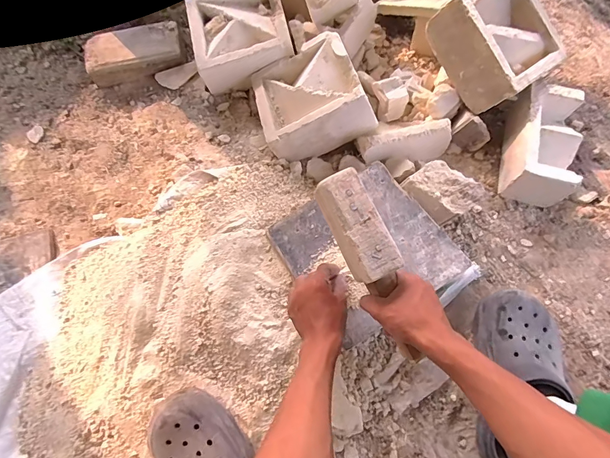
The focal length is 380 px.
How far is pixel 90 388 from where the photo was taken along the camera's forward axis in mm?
585

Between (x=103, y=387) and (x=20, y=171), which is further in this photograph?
(x=20, y=171)

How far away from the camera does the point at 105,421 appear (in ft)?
1.847

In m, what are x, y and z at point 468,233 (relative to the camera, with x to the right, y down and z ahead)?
(0.305, 0.009, 0.701)

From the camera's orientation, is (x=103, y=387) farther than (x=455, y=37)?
No

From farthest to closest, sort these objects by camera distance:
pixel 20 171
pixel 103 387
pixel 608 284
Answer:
1. pixel 20 171
2. pixel 608 284
3. pixel 103 387

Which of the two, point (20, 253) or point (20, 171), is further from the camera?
point (20, 171)

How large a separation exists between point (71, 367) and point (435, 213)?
0.646 metres

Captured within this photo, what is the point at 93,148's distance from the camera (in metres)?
0.798

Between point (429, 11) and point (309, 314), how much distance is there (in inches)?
26.82

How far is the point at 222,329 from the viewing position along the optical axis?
1.887 feet

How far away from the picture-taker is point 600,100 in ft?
2.535

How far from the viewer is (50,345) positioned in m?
0.635

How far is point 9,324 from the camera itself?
2.124ft

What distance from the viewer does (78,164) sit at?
0.785 metres

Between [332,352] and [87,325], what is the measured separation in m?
0.433

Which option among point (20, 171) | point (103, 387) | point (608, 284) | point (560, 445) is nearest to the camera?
point (560, 445)

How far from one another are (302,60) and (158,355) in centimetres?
60.3

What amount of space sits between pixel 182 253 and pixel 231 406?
10.22 inches

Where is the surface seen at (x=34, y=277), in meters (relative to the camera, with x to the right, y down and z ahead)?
(-0.497, 0.089, 0.689)

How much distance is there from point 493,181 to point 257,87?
1.666 feet

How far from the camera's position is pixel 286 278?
24.66 inches

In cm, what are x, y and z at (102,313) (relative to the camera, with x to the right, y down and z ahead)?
(-33.8, 14.1, 62.7)
